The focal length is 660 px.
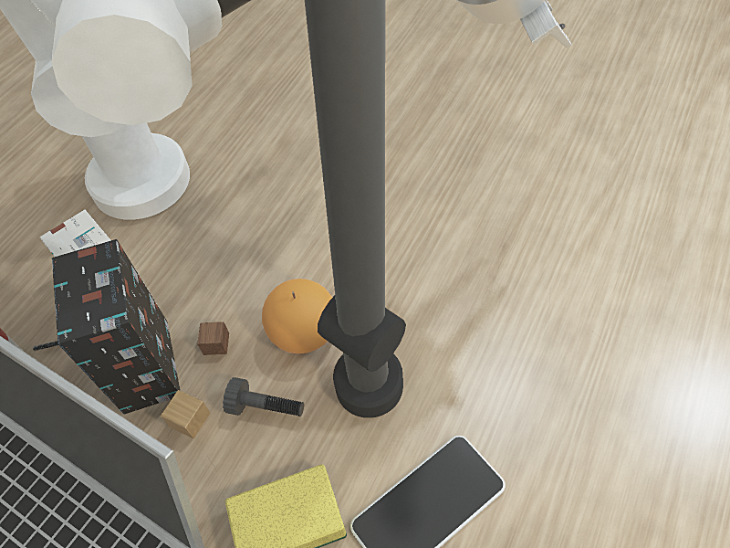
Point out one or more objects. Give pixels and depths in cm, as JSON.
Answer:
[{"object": "box", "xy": [113, 326], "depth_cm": 59.1}, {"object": "block", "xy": [185, 414], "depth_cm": 68.0}, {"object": "phone", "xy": [431, 500], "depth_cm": 64.0}, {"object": "sponge", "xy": [287, 513], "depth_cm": 61.4}]

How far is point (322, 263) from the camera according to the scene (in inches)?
32.16

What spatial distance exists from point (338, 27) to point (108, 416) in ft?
1.125

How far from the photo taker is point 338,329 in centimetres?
59.2

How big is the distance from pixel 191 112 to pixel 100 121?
0.828 feet

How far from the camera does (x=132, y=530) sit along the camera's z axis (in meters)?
0.637

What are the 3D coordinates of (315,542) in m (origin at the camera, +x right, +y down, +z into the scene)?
(-0.046, 0.247, 0.608)

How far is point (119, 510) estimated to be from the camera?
2.131ft

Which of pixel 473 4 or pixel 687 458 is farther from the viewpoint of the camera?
pixel 687 458

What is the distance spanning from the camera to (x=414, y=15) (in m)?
1.087

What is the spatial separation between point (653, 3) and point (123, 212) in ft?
2.902

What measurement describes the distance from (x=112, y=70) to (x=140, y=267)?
1.209 ft

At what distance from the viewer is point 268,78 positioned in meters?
1.021

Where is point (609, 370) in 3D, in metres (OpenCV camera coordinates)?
(0.264, 0.104, 0.713)

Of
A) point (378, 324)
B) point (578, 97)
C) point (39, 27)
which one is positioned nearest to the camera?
point (378, 324)

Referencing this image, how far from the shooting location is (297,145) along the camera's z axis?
935 mm

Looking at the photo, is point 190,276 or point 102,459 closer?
point 102,459

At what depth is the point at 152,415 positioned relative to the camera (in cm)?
71.7
